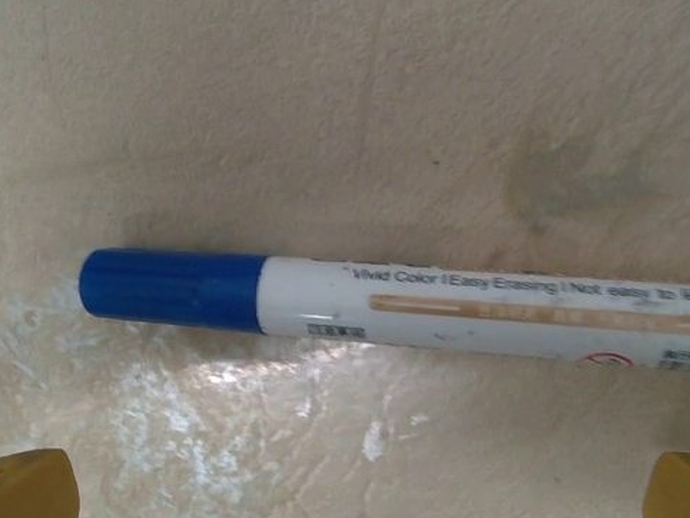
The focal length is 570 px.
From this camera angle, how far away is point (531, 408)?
0.102 metres

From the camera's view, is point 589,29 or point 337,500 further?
point 337,500

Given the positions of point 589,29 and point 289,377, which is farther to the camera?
point 289,377

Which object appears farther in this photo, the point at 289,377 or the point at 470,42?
the point at 289,377

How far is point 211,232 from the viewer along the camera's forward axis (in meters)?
0.105

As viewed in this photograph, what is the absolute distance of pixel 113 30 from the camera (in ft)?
0.319

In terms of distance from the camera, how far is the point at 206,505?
126mm

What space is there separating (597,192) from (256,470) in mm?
87

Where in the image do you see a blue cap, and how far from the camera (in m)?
[176,289], 0.095 m

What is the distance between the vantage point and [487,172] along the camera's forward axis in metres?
0.091

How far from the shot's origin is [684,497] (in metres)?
0.082

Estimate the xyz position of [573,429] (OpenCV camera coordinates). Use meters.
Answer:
(0.042, 0.032, 0.102)

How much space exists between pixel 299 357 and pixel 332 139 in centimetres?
4.2

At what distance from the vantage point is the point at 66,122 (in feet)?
0.342

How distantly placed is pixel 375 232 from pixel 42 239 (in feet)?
0.221

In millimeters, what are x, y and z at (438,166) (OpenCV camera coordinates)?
(15, -15, 93)

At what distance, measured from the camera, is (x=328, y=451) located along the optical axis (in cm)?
11.4

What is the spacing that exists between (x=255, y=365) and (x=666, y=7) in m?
0.091
